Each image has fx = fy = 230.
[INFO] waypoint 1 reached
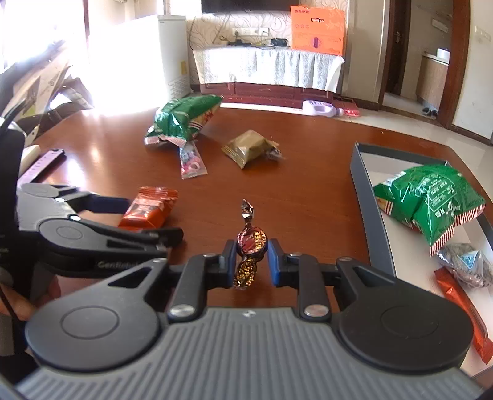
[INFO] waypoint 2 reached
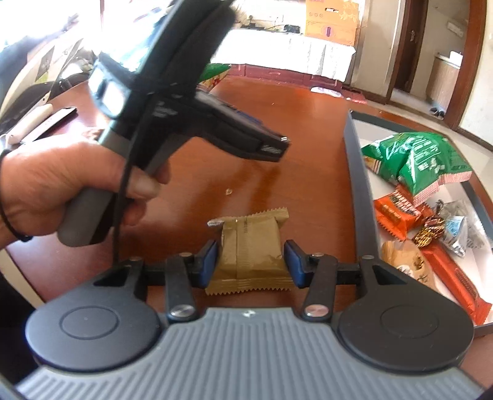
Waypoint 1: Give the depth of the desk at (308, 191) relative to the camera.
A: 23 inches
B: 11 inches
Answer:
B
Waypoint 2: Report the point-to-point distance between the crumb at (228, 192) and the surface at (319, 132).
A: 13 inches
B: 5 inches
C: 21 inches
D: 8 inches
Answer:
D
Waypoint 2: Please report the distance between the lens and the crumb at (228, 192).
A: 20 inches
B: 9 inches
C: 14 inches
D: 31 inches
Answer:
B
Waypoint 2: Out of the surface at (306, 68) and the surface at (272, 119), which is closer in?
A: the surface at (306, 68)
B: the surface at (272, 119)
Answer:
B
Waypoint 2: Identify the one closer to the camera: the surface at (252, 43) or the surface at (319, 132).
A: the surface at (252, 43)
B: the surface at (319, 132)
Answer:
B
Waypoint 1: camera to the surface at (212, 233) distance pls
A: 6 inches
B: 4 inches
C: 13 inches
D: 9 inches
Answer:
D
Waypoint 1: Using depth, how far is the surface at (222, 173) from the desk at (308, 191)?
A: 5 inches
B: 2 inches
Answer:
A
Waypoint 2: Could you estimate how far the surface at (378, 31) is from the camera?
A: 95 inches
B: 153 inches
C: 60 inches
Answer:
C
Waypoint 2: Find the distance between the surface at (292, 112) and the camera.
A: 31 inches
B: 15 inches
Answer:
B
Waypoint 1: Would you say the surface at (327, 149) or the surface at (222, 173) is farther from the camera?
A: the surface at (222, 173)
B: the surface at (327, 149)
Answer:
B
